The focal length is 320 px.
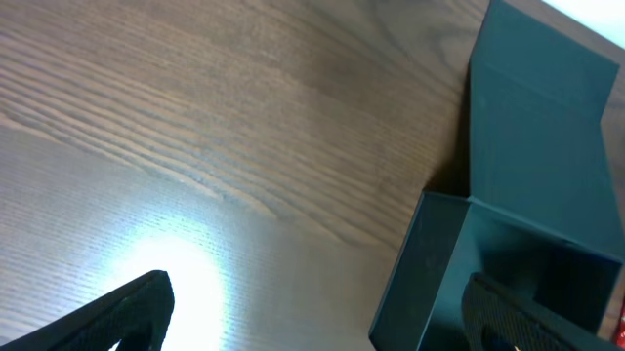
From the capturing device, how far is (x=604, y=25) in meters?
0.391

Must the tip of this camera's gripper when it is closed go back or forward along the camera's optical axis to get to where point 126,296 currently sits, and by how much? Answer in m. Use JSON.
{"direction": "back", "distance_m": 0.021}

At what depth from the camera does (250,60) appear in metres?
0.322

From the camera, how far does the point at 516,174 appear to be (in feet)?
1.027

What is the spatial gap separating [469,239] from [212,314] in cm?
30.5

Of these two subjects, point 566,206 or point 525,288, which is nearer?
point 566,206

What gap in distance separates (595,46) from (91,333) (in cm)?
55.5

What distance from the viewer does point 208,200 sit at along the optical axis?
1.060 feet

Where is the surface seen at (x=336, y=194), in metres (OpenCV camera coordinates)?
(0.024, 0.020, 0.347)

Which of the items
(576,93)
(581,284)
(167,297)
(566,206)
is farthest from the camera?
(576,93)

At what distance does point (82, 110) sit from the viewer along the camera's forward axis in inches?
11.68

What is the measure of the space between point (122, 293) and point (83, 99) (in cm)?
29.8

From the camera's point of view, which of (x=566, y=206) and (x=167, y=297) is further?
(x=566, y=206)

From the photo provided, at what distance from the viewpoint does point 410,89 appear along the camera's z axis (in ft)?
1.163

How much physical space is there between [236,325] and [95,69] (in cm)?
29.1

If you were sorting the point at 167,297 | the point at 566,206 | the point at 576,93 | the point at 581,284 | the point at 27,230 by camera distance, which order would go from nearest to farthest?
the point at 167,297, the point at 27,230, the point at 566,206, the point at 581,284, the point at 576,93

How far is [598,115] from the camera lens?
15.77 inches

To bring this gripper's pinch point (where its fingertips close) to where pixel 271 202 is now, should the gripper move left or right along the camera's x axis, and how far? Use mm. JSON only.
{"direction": "left", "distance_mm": 44}

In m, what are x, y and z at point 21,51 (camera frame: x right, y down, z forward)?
(-0.265, -0.113, 0.285)

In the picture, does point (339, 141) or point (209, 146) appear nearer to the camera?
point (209, 146)

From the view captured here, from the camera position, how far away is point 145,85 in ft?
1.002

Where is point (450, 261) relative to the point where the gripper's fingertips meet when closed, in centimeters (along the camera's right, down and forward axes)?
(12.5, 4.5, 19.3)

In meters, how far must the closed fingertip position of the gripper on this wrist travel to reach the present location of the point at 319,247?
0.256

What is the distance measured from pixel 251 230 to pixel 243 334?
114mm

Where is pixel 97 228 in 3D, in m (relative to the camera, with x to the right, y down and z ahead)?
(-0.212, 0.051, 0.306)

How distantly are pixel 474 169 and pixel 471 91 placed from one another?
98 mm

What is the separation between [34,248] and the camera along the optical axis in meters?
0.297
